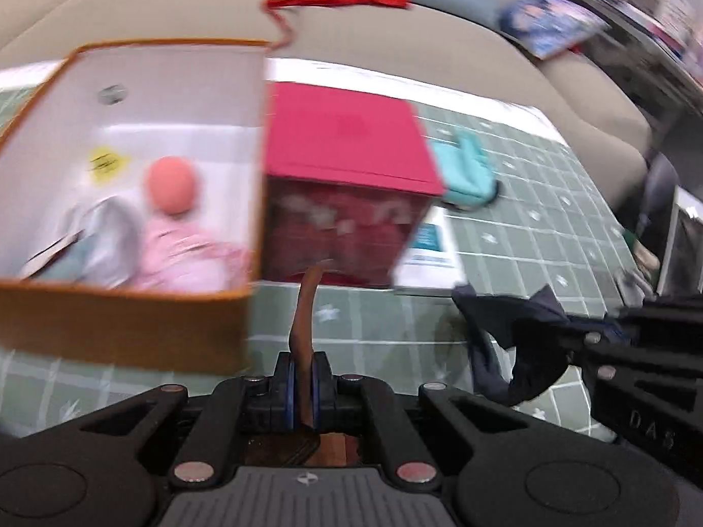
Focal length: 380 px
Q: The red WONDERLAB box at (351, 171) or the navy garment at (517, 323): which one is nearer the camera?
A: The navy garment
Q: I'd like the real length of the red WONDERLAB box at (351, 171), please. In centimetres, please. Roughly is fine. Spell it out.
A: Fifteen centimetres
